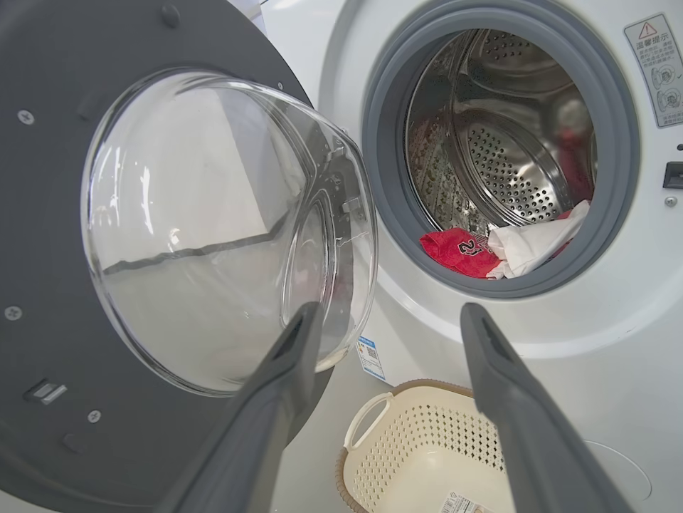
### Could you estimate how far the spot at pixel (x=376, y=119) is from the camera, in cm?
Somewhere near 43.6 cm.

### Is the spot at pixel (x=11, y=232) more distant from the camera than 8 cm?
yes

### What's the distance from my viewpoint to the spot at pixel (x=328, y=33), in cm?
Maybe 40.7 cm.

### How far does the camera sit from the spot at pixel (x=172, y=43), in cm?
I'd say 26.0 cm.

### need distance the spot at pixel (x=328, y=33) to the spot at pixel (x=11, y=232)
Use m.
The distance is about 0.367 m.

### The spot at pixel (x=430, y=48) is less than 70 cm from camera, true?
yes

